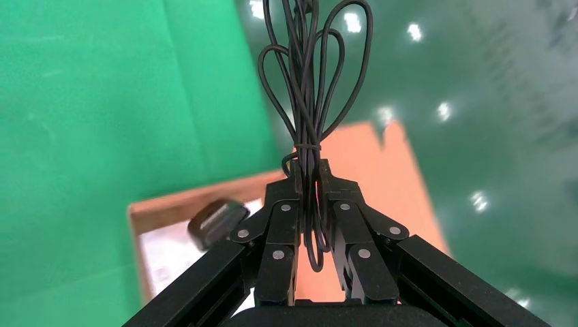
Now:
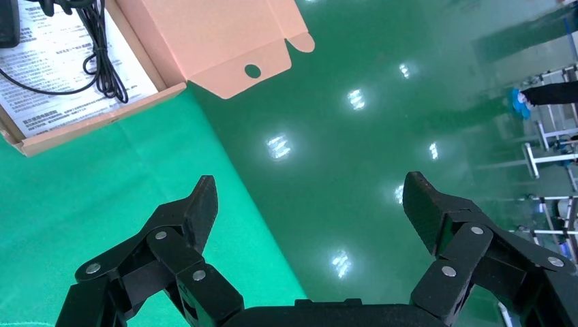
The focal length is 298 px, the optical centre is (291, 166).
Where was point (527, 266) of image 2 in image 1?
on the gripper
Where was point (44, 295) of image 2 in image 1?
out of view
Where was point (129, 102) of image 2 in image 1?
out of view
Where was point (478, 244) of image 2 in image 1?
on the gripper
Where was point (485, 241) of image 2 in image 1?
on the gripper
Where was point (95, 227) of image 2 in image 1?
out of view
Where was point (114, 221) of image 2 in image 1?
out of view
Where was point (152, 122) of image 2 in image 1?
out of view
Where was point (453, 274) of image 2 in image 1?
on the gripper
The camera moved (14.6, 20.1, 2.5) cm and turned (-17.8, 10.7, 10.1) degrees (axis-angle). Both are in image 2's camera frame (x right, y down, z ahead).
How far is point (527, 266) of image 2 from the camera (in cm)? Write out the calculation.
Same point in image 1: it moves with the camera, so can't triangulate
Depth ≈ 8.8 cm
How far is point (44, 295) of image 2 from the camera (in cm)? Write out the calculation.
Same point in image 1: out of view, so can't triangulate
Depth ≈ 30.0 cm
